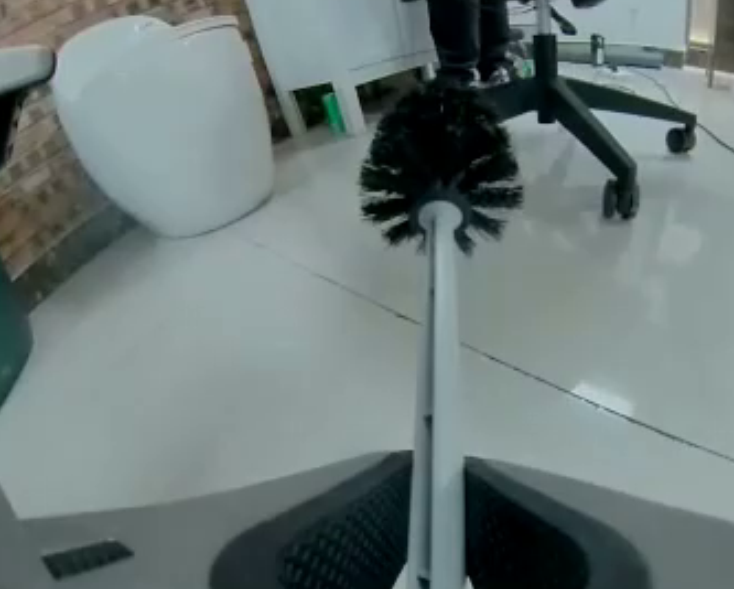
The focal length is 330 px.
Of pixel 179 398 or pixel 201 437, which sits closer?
pixel 201 437

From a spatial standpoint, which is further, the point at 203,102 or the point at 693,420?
the point at 203,102

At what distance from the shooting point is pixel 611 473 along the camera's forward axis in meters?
0.191

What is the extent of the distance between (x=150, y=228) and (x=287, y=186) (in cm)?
40.5

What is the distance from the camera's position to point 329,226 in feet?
2.066

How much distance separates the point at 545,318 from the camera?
1.055 ft

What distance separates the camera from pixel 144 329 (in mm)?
573

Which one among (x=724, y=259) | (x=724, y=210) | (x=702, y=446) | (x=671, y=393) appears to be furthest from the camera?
(x=724, y=210)

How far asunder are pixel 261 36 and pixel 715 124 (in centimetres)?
165.6

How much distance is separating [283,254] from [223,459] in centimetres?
36.5

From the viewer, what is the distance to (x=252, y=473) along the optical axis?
0.998 ft

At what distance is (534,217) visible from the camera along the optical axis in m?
0.466

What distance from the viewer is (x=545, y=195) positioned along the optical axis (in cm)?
50.4

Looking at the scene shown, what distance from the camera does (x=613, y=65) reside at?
1.365m

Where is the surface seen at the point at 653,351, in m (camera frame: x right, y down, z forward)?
(0.271, 0.059, 0.244)

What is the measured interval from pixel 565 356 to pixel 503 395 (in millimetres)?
75

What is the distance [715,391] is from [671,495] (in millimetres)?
113

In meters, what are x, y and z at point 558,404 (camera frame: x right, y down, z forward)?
(0.162, 0.098, 0.249)

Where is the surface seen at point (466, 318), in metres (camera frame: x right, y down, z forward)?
(0.109, 0.028, 0.359)

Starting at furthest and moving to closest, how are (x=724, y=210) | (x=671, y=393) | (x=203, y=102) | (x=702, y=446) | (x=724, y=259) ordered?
(x=203, y=102) → (x=724, y=210) → (x=724, y=259) → (x=671, y=393) → (x=702, y=446)

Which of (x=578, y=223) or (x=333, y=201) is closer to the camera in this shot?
(x=578, y=223)

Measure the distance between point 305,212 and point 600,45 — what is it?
191.7 centimetres

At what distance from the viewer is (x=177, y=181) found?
0.724 meters
